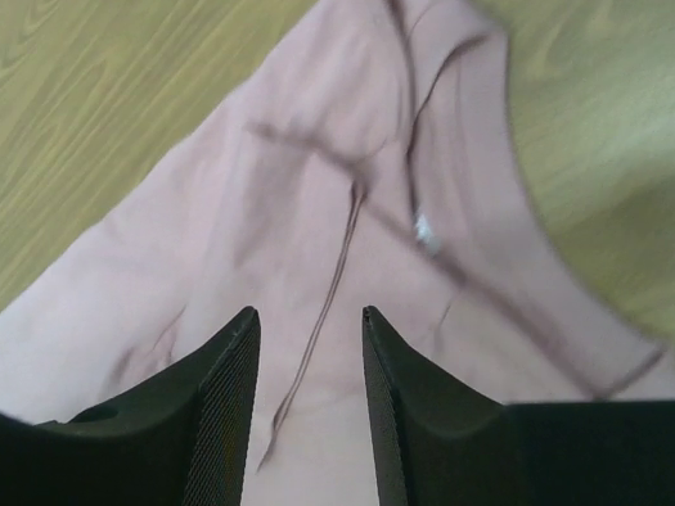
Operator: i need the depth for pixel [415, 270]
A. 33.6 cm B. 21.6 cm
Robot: B
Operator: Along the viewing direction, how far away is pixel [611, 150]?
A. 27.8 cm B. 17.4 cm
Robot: B
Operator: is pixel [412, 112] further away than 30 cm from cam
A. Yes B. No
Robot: B
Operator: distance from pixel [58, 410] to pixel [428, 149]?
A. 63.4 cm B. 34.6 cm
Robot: B
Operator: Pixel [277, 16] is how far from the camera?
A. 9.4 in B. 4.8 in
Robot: A
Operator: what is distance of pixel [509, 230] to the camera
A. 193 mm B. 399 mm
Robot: A
